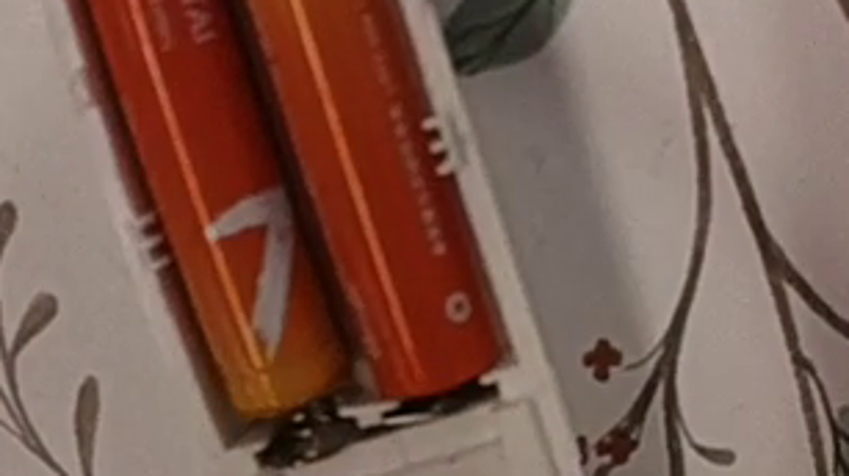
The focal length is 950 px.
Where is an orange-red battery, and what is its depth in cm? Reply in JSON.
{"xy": [172, 53], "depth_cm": 6.7}
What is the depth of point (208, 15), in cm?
6.8
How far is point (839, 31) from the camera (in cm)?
9.1
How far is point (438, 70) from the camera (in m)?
0.07
